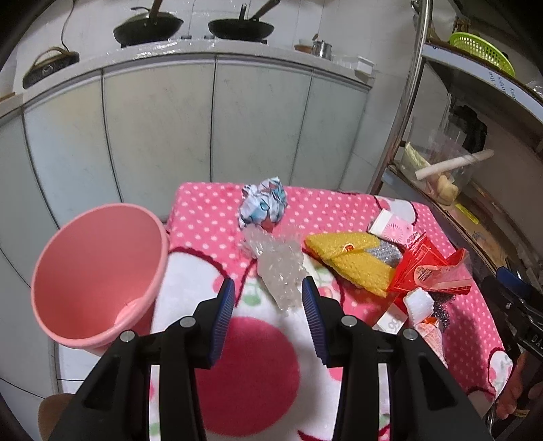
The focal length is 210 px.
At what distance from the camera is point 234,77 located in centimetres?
57.5

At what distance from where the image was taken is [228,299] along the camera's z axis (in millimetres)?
105

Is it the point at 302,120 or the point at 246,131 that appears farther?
the point at 302,120

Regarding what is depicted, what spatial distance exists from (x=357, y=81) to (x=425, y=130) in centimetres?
58.1

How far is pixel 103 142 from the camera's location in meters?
0.505

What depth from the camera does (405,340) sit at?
2.36 inches

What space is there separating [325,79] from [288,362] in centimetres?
95.3

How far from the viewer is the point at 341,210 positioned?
327 mm

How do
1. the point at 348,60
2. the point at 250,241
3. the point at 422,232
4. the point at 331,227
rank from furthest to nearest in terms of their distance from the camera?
the point at 348,60
the point at 422,232
the point at 331,227
the point at 250,241

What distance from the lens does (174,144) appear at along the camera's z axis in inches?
25.80

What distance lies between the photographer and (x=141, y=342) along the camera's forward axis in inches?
2.60

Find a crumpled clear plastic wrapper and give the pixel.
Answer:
(278, 267)

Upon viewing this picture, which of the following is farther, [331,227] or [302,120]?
[302,120]

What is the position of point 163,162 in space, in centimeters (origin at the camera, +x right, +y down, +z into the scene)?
(-39.9, -25.3, 68.0)

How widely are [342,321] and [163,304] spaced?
0.531ft

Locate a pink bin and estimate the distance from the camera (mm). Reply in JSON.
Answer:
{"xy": [95, 277], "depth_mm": 273}

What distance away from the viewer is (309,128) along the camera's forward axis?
849mm

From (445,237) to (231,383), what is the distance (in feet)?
1.492

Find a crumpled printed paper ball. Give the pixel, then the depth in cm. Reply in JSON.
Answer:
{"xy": [263, 205], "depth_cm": 24.4}

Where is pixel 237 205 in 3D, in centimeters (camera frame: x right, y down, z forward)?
(-4.6, -3.6, 29.2)
